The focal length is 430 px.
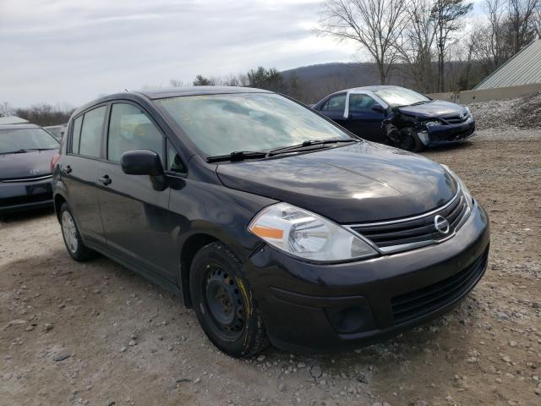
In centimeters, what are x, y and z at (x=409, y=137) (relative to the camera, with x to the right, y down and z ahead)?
(293, -138, 907)

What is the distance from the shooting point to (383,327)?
2.13 m

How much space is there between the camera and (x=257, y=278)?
2.23 m

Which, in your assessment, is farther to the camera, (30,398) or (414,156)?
(414,156)

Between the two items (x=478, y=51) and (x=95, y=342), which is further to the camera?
(x=478, y=51)

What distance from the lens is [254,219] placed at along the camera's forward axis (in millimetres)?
2285

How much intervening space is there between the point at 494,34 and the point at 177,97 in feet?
177

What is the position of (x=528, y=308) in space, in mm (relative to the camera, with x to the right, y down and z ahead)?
(1694, 690, 2826)

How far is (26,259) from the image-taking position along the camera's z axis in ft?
16.5

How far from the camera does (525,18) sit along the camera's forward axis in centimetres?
4478

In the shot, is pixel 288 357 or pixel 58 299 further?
pixel 58 299

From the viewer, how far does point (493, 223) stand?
4434 millimetres

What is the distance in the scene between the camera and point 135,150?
2990mm

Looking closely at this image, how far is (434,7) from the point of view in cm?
3978

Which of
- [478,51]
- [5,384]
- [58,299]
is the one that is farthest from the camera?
[478,51]

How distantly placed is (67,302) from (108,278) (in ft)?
1.62

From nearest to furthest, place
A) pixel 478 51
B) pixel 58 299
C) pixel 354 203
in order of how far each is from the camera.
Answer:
pixel 354 203
pixel 58 299
pixel 478 51

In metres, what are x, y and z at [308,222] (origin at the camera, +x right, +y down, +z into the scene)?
(0.19, 0.10, 2.19)

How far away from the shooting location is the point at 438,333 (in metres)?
2.65

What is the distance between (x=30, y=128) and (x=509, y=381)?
9.18m

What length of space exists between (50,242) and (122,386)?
12.5 feet

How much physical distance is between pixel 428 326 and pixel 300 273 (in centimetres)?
116

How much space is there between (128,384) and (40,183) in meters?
5.70
